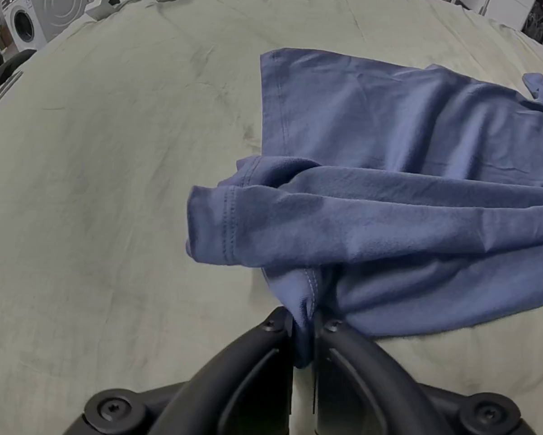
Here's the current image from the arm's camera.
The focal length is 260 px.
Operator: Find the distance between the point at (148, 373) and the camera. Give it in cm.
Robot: Maybe 11.5 cm.
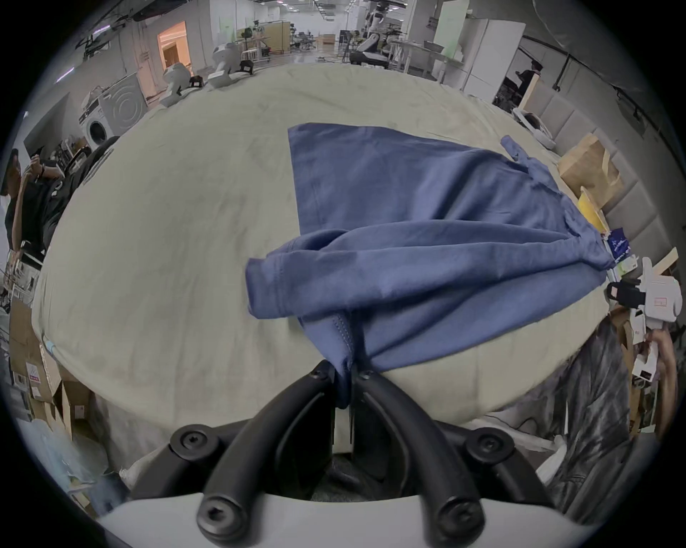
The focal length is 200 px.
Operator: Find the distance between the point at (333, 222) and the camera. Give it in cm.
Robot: Maybe 16.5 cm.
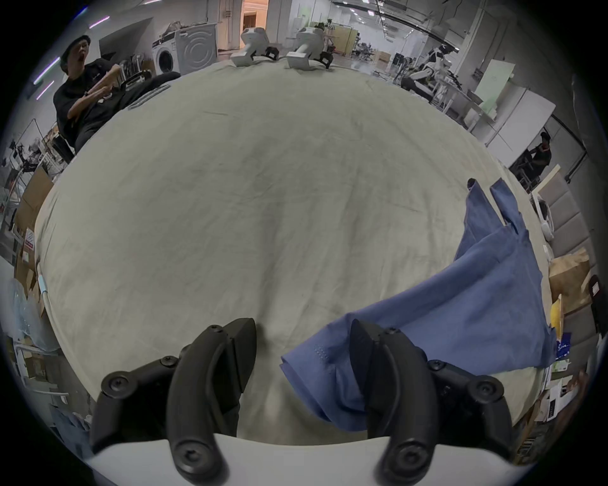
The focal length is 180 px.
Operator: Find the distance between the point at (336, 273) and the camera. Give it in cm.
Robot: Maybe 12.7 cm.
